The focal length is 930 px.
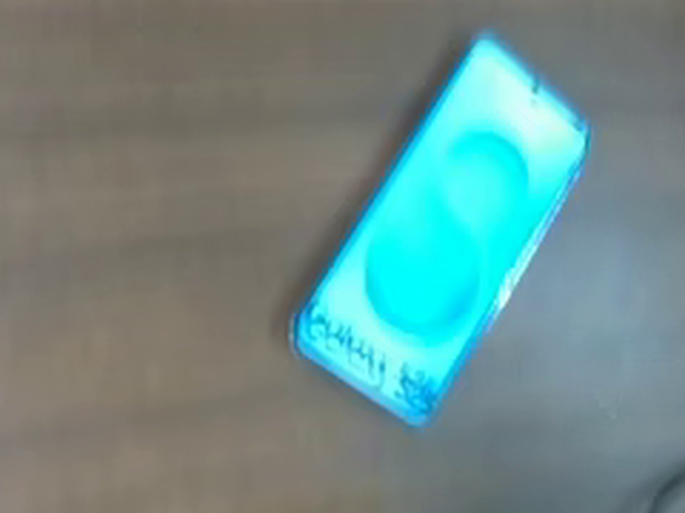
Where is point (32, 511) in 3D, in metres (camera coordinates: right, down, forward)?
(-0.106, 0.087, 0.323)

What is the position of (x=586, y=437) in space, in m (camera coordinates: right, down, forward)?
(0.108, 0.080, 0.405)

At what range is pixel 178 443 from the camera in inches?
13.39

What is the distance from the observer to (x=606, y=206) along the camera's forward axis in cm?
40.6

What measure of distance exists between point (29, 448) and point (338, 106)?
16.6 centimetres

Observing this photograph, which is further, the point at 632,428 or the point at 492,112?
the point at 632,428

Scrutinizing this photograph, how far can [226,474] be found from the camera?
347mm

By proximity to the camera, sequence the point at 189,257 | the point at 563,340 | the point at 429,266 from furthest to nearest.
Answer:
the point at 563,340 → the point at 429,266 → the point at 189,257

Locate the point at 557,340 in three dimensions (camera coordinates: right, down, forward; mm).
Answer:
(94, 36, 399)

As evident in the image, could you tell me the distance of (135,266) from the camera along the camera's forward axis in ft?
1.09

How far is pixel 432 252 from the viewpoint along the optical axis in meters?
0.37

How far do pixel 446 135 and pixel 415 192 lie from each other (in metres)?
0.03

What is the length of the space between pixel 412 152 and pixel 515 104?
0.05 metres

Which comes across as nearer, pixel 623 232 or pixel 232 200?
pixel 232 200

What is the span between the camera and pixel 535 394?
0.40 m

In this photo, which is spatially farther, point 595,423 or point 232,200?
point 595,423

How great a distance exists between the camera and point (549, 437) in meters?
0.40

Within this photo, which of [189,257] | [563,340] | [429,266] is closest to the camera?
[189,257]

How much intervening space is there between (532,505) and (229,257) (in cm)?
17.1

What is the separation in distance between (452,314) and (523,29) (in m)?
0.12

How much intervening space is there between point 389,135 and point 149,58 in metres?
0.10

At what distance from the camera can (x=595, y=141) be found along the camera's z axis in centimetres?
40.3

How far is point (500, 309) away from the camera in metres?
0.38
